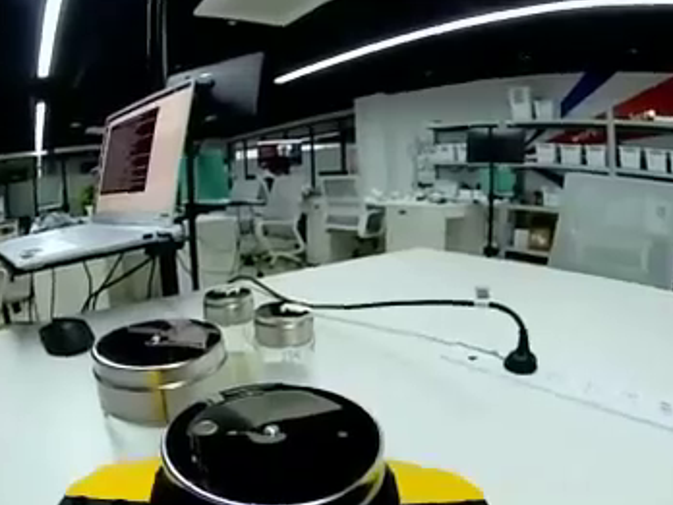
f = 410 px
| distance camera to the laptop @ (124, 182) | 67.7 centimeters. |
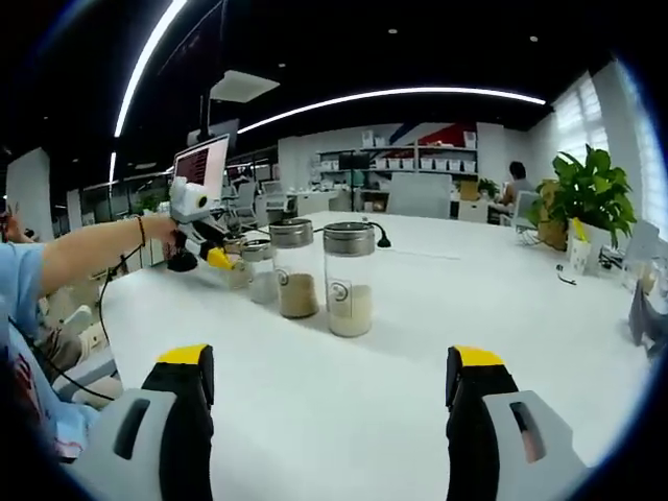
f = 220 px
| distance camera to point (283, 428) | 12.6 centimeters. |
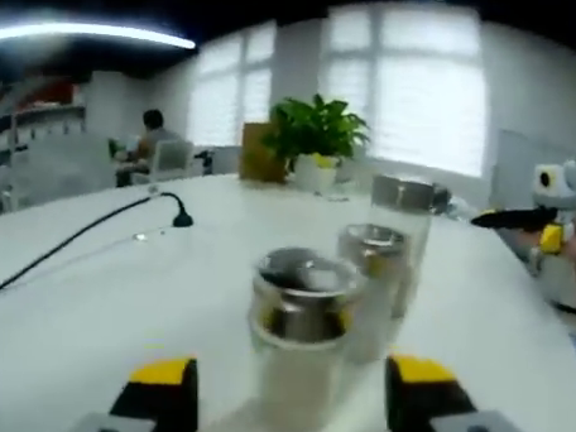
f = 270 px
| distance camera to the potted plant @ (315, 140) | 92.8 centimeters. |
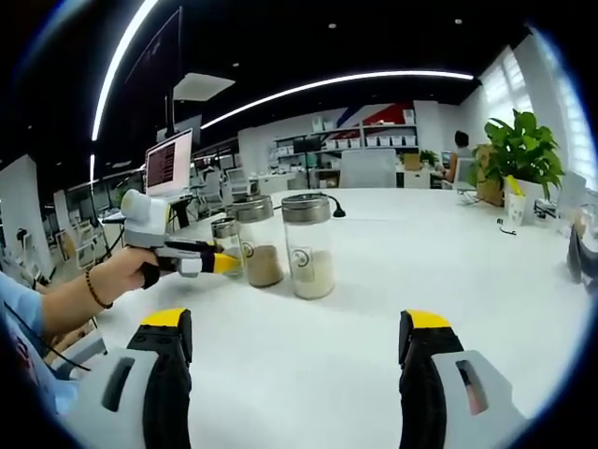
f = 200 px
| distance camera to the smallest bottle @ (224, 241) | 29.2 centimeters. |
